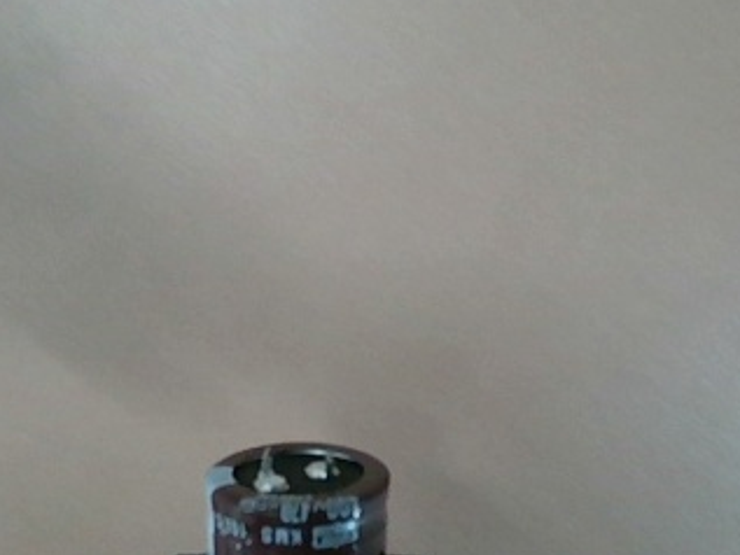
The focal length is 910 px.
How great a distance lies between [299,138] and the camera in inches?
9.43

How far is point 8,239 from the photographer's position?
0.245 meters

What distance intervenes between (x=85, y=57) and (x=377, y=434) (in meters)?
0.128

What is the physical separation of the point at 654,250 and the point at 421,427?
0.258 ft

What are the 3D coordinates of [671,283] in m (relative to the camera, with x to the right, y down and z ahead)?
(0.080, 0.002, 0.242)

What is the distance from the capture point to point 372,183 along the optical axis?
0.241 m

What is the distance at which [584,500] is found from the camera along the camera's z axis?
0.821 ft

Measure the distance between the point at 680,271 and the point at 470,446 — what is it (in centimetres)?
7.3

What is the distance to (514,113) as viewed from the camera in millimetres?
237

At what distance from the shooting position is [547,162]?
23.9 centimetres

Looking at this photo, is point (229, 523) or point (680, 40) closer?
point (229, 523)

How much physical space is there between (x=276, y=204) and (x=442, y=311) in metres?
0.053

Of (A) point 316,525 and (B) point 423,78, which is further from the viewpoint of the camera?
(B) point 423,78

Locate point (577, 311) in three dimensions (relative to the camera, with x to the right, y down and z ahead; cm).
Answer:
(5.6, 0.9, 24.4)

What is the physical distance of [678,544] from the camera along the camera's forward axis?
0.823 ft

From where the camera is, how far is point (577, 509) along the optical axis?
25.1 centimetres

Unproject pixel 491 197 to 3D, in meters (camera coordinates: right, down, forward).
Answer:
(0.032, -0.021, 0.240)

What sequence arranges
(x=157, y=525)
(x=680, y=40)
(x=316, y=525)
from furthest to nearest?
(x=157, y=525) → (x=680, y=40) → (x=316, y=525)

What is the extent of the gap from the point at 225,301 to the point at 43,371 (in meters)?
0.055

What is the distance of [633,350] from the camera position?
245mm

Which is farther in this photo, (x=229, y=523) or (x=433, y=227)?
(x=433, y=227)

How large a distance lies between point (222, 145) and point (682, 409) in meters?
0.143

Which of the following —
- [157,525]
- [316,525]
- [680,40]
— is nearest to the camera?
[316,525]
